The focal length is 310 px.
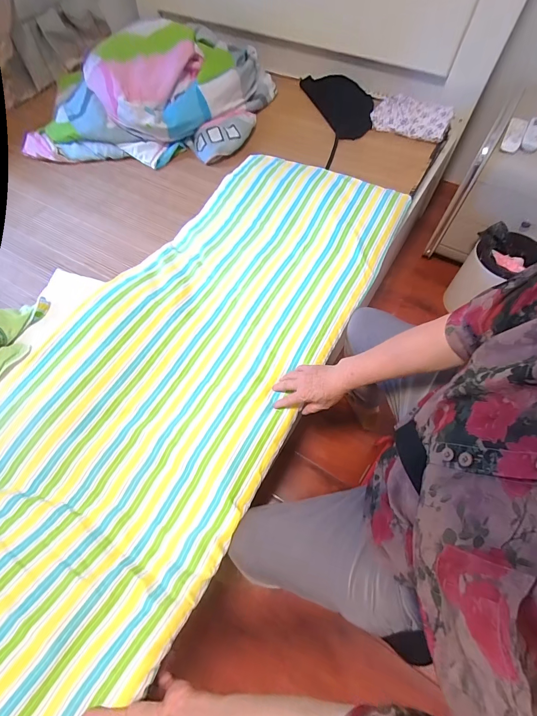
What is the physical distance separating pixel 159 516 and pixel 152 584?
94 mm

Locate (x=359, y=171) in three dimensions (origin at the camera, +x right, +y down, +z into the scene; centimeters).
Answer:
(29.3, -59.9, 100.6)

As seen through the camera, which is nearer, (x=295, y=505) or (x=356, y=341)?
(x=295, y=505)

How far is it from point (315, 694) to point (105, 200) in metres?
1.435

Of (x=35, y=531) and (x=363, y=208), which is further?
(x=363, y=208)

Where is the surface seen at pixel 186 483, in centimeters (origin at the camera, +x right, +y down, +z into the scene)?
(-14.7, 22.3, 55.7)

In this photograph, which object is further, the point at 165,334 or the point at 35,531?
the point at 165,334

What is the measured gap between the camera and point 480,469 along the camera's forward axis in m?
0.262

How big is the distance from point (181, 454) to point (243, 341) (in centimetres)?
26.0

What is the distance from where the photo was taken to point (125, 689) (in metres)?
0.383

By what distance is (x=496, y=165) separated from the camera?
0.968m

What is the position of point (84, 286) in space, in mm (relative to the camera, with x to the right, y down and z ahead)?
(-446, -173, 759)

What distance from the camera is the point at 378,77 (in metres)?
1.126

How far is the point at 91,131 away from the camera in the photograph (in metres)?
0.993

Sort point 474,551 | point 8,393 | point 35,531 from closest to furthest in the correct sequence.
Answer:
point 474,551
point 35,531
point 8,393

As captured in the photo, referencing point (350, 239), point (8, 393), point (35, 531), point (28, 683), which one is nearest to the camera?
point (28, 683)

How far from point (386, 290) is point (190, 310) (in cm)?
94.6

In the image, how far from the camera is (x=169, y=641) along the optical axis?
422 millimetres

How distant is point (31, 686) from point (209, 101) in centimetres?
137.0

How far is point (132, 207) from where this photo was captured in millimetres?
950

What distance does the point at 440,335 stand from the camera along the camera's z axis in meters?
0.421

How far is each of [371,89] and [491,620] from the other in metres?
1.527

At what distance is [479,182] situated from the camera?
39.55 inches
